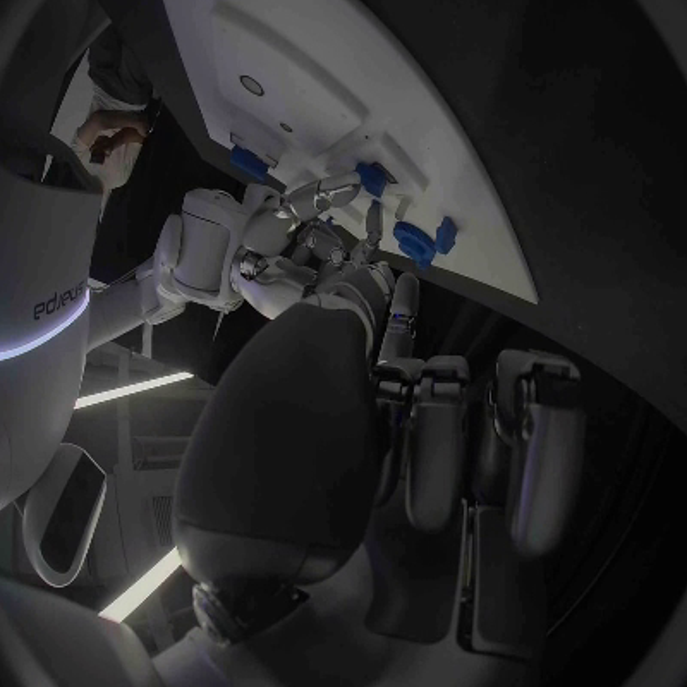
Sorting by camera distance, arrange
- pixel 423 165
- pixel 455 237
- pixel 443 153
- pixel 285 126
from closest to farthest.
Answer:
pixel 443 153 → pixel 423 165 → pixel 285 126 → pixel 455 237

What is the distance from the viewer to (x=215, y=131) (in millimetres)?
275

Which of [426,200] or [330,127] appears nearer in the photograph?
[330,127]

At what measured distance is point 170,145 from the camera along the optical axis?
0.901 meters

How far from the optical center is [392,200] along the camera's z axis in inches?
8.97

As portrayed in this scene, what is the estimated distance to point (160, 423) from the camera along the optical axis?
2051mm

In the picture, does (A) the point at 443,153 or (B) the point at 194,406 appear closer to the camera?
(A) the point at 443,153

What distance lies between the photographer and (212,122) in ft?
0.807

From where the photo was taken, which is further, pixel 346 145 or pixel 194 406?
pixel 194 406

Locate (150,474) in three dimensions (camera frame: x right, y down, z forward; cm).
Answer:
(-189.1, 104.8, 168.5)

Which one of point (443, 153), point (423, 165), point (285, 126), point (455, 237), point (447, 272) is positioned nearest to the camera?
point (443, 153)

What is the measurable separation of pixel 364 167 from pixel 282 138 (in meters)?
0.122

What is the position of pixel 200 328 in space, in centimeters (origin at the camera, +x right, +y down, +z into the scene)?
(-89.5, -6.9, 129.4)

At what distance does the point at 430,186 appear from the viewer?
0.532 feet

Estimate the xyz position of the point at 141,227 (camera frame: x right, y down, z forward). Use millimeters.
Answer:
(-1172, -531, 984)

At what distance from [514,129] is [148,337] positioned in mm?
1721

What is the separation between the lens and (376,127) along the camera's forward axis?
133 mm

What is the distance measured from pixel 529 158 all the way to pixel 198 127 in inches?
18.96

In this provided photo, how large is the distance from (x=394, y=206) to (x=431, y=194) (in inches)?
2.86

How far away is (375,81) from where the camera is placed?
96 millimetres

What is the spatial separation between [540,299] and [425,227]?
5.85 inches

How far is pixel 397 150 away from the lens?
0.141 m

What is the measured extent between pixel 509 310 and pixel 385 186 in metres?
0.241
